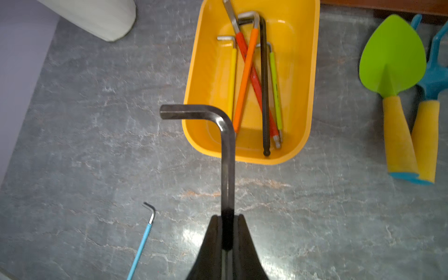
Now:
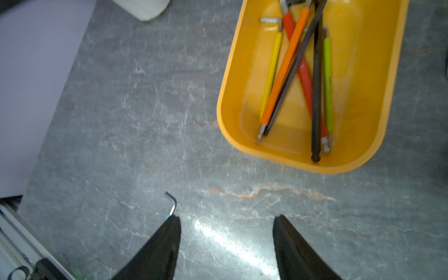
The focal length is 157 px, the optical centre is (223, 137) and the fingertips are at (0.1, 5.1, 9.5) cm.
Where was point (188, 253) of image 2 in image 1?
[170, 256]
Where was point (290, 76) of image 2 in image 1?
[247, 85]
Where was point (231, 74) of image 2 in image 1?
[192, 86]
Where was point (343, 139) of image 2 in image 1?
[290, 135]
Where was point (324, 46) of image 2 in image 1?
[270, 59]
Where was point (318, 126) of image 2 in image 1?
[267, 125]
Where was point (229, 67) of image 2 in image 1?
[190, 81]
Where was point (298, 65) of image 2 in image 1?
[251, 76]
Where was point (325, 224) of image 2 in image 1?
[284, 207]
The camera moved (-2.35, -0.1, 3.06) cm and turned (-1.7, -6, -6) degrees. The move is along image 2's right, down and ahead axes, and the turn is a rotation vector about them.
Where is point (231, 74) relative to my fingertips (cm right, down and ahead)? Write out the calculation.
Match in image 1: (192, 86)
Lens distortion: small
With the camera's turn undone = (192, 86) rotated by (1.7, 6, 6) degrees = (214, 79)
Shift in x = 214 - 231 = -17 px
Pixels from centre = 214 - 223 = -9 px
Depth = (focal length · move right - pixels from centre · move ahead) / shift = (157 · (-2.35) - (-9) · 3.06) / (-17) = (-368.95 - (-27.54)) / (-17) = -341.41 / (-17) = 20.1 cm
Right of the camera ≈ 1.0 cm
Down from the camera ≈ -7.6 cm
From the fingertips = (right, down, depth) - fingertips = (1.0, -7.6, 20.1) - (0.1, 5.1, 9.5) = (0.9, -12.7, 10.6) cm
Between the fingers? no
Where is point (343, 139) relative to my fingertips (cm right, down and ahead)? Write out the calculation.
Match in image 1: (290, 135)
Lens distortion: small
With the camera's turn undone = (290, 135) rotated by (1.7, 6, 6) degrees = (310, 138)
Shift in x = 310 - 343 = -33 px
Pixels from centre = 310 - 223 = 87 px
Depth = (focal length · move right - pixels from centre · move ahead) / shift = (157 · (-2.35) - 87 · 3.06) / (-33) = (-368.95 - 266.22) / (-33) = -635.17 / (-33) = 19.2 cm
Right of the camera = (x - centre x) · depth / focal length = (343 - 223) · 19.2 / 157 = 14.7 cm
Down from the camera = (y - centre y) · depth / focal length = (139 - 137) · 19.2 / 157 = 0.2 cm
From the fingertips = (right, down, depth) - fingertips = (14.7, 0.2, 19.2) - (0.1, 5.1, 9.5) = (14.6, -4.9, 9.7) cm
Between the fingers? no
